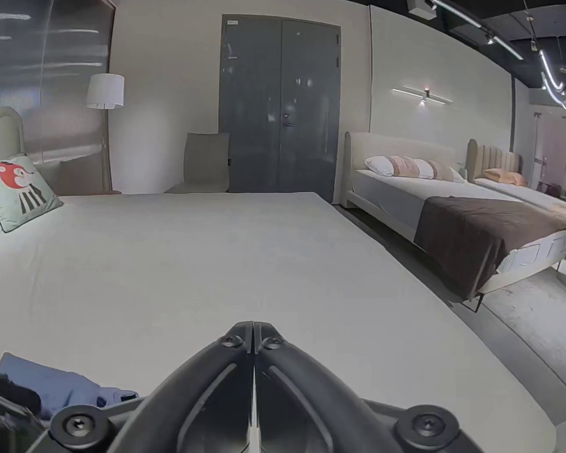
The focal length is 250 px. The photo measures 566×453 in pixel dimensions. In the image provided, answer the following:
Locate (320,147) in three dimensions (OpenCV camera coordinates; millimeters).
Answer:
(469, -964, 2951)

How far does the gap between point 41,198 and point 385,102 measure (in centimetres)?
357.9

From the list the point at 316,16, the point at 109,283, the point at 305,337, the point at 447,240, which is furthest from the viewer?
the point at 316,16

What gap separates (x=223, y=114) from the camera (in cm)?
258.0

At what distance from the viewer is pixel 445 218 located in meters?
1.42

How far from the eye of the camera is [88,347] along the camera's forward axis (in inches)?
11.62

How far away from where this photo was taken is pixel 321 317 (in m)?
0.46

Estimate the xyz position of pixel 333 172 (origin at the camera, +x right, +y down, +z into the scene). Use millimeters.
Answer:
(650, -682, 3101)

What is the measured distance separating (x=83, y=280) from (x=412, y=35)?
167.63 inches

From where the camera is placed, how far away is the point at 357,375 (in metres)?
0.33

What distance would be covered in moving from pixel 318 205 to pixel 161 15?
9.688ft

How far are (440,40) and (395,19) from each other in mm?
894

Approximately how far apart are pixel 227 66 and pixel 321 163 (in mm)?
1621

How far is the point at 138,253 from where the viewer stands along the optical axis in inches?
24.43

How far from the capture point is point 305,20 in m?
2.34

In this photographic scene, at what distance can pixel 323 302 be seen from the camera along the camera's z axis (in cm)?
49.8

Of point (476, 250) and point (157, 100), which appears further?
point (157, 100)

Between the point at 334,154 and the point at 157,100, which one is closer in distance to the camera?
the point at 157,100

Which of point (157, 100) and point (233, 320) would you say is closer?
point (233, 320)

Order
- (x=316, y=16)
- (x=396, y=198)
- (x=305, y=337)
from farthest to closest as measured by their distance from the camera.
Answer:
1. (x=316, y=16)
2. (x=396, y=198)
3. (x=305, y=337)

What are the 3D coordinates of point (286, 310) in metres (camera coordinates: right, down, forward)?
(0.009, 0.163, 0.468)

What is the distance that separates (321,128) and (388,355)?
2883mm

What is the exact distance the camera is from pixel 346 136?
2894 millimetres
